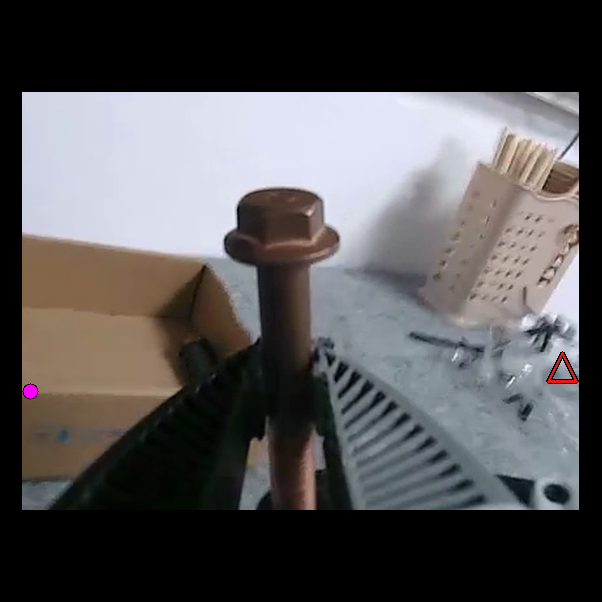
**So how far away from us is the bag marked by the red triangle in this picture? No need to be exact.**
557 millimeters

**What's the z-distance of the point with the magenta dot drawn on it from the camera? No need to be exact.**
237 millimeters

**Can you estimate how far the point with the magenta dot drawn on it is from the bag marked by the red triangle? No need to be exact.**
477 millimeters

